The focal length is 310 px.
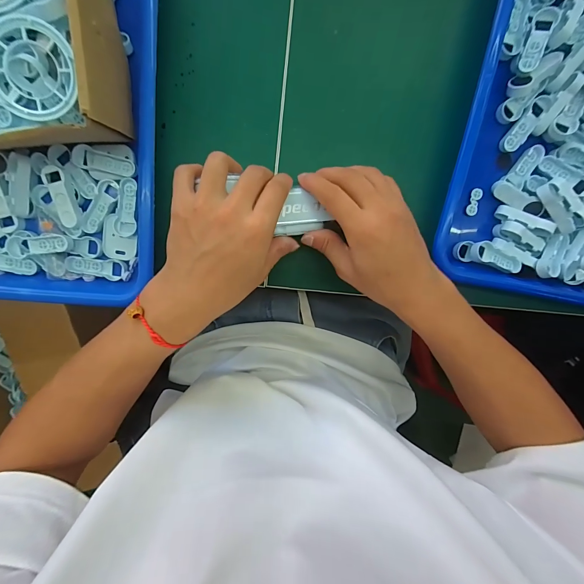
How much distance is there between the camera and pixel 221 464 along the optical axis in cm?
22.5

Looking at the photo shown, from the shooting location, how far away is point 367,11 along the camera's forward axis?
27.0 cm

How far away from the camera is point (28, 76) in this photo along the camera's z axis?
202 millimetres

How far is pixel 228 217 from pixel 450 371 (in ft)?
0.760

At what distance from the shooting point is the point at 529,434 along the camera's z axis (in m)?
0.246

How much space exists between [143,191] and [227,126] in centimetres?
9.4

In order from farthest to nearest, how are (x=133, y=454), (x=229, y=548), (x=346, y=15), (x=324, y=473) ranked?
(x=346, y=15), (x=324, y=473), (x=133, y=454), (x=229, y=548)

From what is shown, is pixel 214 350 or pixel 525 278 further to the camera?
pixel 214 350

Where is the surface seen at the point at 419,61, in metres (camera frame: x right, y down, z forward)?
(0.116, -0.210, 0.281)

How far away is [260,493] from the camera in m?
0.212

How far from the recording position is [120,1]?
0.812 ft

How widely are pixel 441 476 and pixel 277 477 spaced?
0.430ft

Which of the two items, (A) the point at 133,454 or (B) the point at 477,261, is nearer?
(A) the point at 133,454

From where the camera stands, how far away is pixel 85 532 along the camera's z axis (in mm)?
164

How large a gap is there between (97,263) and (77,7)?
0.592 ft

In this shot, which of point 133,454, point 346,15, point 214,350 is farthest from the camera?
point 214,350

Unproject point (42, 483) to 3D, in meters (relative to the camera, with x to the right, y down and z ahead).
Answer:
(-0.169, 0.129, 0.208)

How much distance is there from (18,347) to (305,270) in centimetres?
58.1

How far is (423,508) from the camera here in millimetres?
199

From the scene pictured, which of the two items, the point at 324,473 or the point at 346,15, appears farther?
the point at 346,15

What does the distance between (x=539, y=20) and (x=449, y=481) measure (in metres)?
0.385

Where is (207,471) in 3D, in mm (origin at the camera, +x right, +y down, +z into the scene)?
(-60, 126, 216)

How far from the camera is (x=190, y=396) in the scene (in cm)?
26.5
